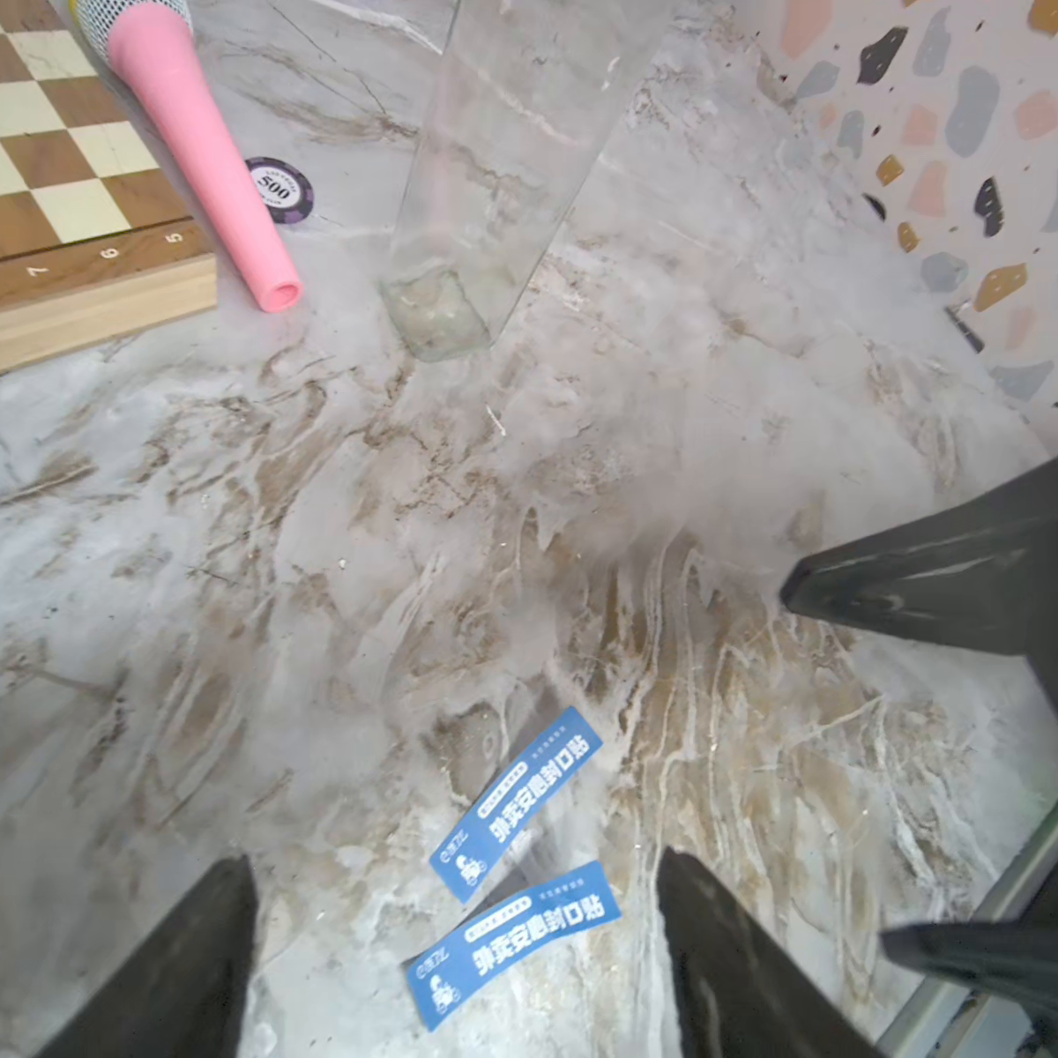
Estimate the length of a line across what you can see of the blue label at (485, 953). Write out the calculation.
True size ≈ 7.5 cm
Opposite edges: (414, 997), (606, 881)
Size in the image = sqrt((606 - 414)^2 + (997 - 881)^2) = 224 px
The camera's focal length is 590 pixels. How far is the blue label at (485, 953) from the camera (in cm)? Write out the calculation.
Depth = focal length * true size / size in the image = 590 * 7.5 / 224 = 19.8 cm
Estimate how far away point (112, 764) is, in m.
0.19
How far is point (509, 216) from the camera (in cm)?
24.3
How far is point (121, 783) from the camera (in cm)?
19.3
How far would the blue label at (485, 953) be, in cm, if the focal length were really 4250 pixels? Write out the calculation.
Depth = focal length * true size / size in the image = 4250 * 7.5 / 224 = 142.3 cm
